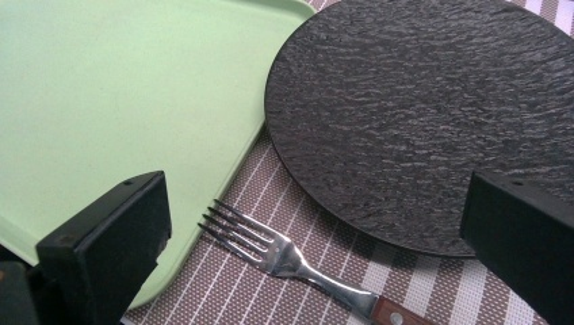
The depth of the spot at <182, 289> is 0.173 meters.
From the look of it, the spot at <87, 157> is 0.219 meters from the camera.
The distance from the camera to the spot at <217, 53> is 0.255 meters.
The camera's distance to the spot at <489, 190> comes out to 0.079 meters.
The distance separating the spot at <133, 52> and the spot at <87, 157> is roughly 0.109 meters.
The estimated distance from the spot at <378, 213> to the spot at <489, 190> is 0.088 meters.
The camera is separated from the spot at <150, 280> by 0.172 meters.
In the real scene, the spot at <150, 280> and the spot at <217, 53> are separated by 0.185 meters, point to point.
